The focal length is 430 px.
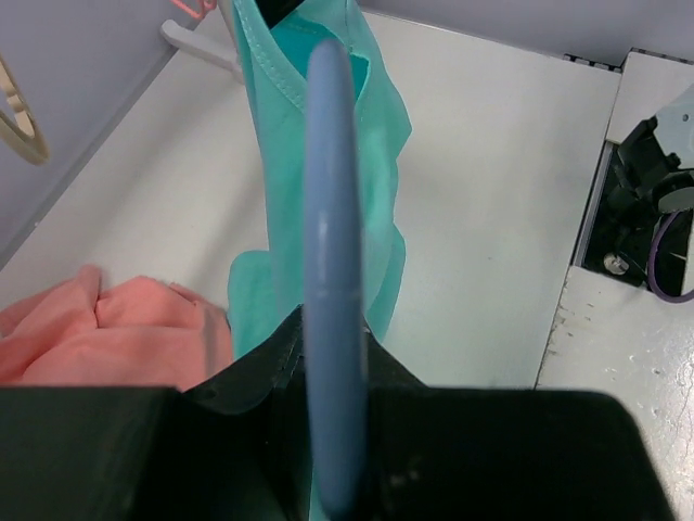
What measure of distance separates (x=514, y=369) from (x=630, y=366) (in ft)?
0.424

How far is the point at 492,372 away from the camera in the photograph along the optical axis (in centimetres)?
48.3

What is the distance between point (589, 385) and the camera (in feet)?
1.538

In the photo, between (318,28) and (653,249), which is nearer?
(318,28)

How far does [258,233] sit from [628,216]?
46.9 centimetres

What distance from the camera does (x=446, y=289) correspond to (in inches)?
20.74

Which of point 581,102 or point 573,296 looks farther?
point 581,102

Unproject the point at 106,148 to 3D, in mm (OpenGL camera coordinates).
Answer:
(-371, 187, -660)

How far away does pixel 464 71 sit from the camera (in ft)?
2.186

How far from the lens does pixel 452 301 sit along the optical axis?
20.49 inches

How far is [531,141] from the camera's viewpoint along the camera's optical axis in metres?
0.604

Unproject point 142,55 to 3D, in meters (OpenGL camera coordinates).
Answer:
(-0.338, 0.356, -0.708)

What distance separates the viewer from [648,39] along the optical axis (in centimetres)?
63.5

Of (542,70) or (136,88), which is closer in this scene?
(542,70)

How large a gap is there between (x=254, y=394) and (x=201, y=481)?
1.10 inches

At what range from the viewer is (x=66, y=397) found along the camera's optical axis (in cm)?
3.3

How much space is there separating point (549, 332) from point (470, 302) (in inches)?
3.80

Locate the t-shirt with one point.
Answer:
(280,163)
